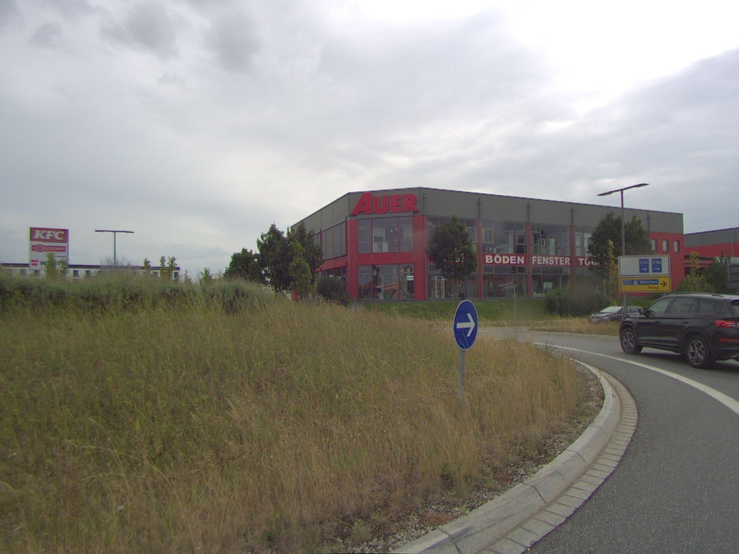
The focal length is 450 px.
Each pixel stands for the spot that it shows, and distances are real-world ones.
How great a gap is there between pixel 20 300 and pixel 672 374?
1166 cm

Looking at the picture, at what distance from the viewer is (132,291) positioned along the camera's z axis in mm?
8781

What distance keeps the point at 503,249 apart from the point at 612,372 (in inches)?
1642

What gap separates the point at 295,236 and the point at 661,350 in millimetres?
32283

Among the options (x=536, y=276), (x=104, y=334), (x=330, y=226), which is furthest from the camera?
(x=536, y=276)

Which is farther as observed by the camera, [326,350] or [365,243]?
[365,243]

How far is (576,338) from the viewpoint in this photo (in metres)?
17.0

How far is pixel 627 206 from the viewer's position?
188 feet

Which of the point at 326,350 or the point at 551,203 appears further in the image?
the point at 551,203

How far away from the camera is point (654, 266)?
20.6 meters

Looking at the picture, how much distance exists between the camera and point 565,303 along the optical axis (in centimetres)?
4119

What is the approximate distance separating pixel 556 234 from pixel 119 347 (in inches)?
2249

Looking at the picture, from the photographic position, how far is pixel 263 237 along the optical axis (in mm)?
49519

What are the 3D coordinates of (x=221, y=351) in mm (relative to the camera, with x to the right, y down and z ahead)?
(-2008, 970, 6170)

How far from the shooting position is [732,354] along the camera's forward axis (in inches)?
366

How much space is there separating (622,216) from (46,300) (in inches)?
2452

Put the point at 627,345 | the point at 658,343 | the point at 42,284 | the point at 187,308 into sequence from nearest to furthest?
1. the point at 42,284
2. the point at 187,308
3. the point at 658,343
4. the point at 627,345

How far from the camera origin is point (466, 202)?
47.1 m

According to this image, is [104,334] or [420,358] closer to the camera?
[104,334]

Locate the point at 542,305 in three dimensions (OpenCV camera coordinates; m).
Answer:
(16.00, 2.53, 42.16)

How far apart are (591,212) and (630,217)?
7.57 meters

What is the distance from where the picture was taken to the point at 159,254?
509 inches

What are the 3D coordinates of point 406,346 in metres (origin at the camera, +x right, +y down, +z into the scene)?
(0.71, 1.31, 8.87)
